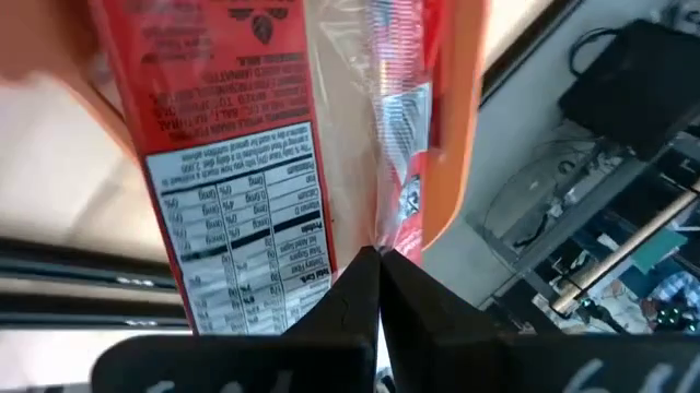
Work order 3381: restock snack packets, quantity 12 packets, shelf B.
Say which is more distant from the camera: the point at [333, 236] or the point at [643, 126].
point at [643, 126]

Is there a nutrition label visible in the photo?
Yes, a nutrition label is visible.

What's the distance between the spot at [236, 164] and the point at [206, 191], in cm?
1.2

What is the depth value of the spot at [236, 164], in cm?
10.2

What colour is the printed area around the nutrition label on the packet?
The printed area around the label is red.

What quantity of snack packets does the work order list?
12 packets

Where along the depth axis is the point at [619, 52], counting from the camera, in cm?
195.1

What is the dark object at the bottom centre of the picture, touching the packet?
The gripper's black fingers

